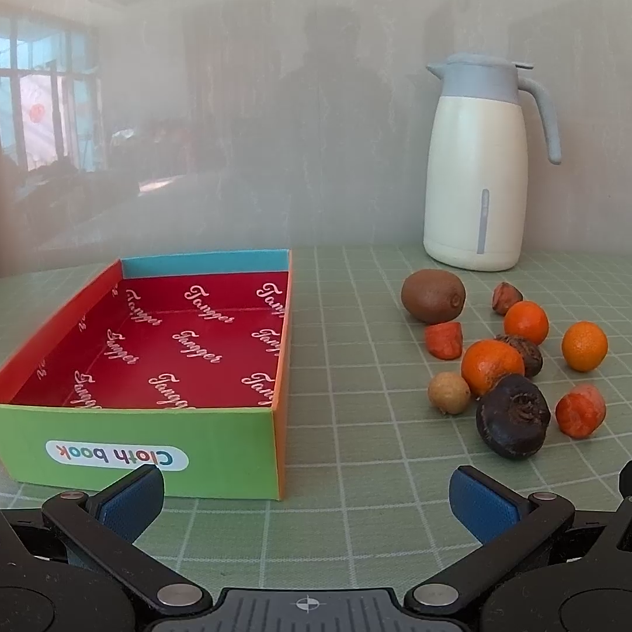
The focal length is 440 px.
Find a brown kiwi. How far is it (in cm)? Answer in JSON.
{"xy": [433, 294], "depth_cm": 34.3}
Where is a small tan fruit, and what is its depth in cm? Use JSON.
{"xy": [449, 393], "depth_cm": 25.0}
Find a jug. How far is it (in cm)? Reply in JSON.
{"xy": [478, 156], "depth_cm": 41.9}
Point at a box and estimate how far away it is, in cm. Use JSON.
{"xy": [163, 364], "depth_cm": 31.3}
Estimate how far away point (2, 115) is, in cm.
46.6
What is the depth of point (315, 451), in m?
0.24
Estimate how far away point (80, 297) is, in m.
0.30
